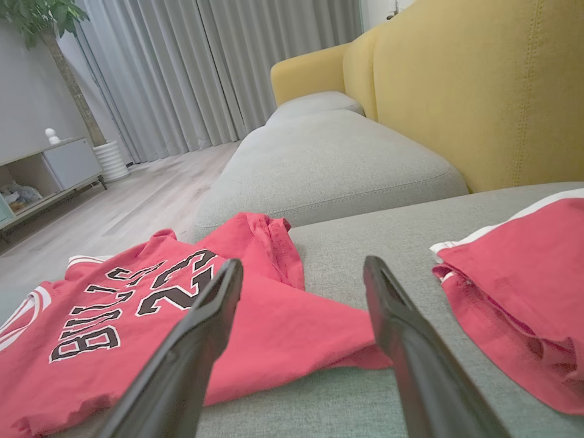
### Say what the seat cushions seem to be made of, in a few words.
Woven fabric

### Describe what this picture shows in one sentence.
Two dark gripper fingers reach toward red clothing, including a jersey with lettering, lying on a grey and yellow sofa in a room with grey curtains and a potted plant.

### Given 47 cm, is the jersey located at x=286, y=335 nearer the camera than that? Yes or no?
Yes

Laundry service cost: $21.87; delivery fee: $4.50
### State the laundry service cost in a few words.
$21.87

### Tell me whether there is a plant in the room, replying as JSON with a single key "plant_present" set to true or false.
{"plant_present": true}

